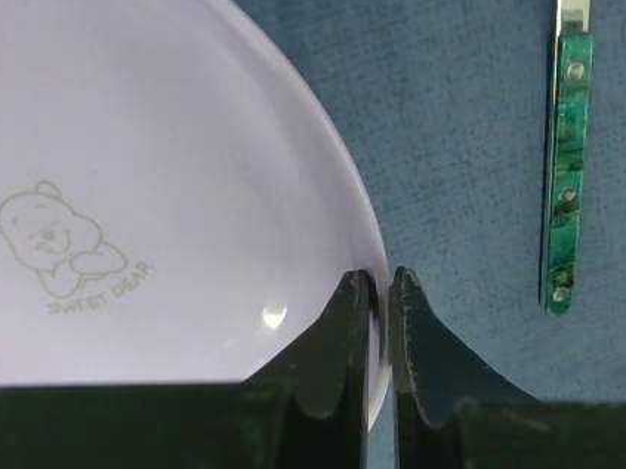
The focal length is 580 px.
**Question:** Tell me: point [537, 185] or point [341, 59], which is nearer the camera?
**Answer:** point [341, 59]

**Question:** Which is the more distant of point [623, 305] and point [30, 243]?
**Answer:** point [623, 305]

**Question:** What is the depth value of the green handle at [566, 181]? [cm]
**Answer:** approximately 20.1 cm

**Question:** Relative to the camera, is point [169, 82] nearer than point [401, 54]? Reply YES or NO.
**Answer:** YES

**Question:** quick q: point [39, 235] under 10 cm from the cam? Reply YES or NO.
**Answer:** NO

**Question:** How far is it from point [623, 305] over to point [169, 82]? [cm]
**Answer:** approximately 20.5 cm

